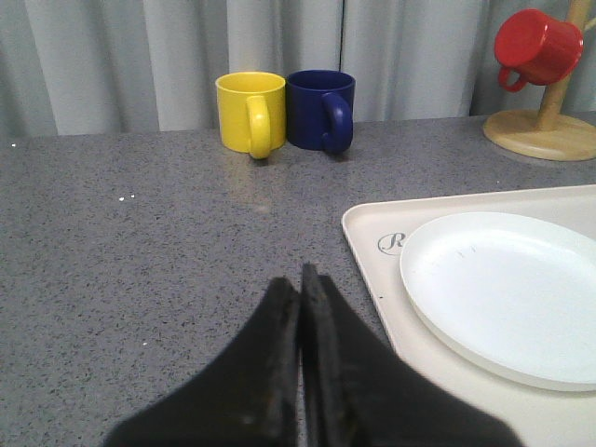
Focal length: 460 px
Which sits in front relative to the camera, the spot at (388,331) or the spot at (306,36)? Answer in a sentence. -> Of the spot at (388,331) and the spot at (306,36), the lower depth value goes to the spot at (388,331).
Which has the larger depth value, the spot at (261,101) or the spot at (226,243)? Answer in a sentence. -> As for the spot at (261,101) and the spot at (226,243), the farther away is the spot at (261,101).
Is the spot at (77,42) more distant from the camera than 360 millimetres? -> Yes
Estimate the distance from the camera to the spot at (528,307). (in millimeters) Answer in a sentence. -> Relative to the camera, the spot at (528,307) sits at a depth of 348 millimetres.
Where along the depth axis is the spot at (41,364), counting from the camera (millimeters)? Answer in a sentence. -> From the lens, the spot at (41,364) is about 307 millimetres away.
